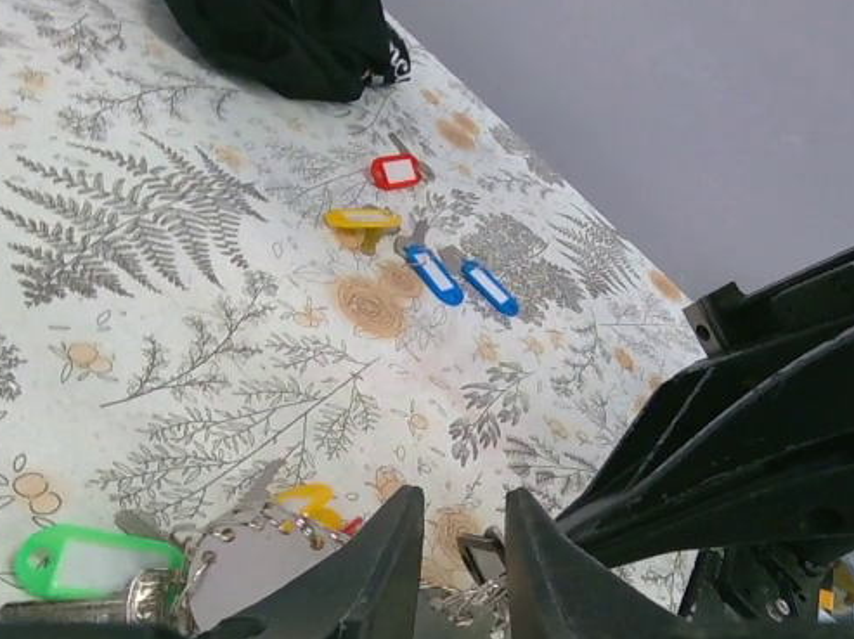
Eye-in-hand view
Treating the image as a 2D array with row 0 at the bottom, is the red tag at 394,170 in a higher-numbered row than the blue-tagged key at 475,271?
yes

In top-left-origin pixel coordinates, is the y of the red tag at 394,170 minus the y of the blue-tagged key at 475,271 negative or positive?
negative

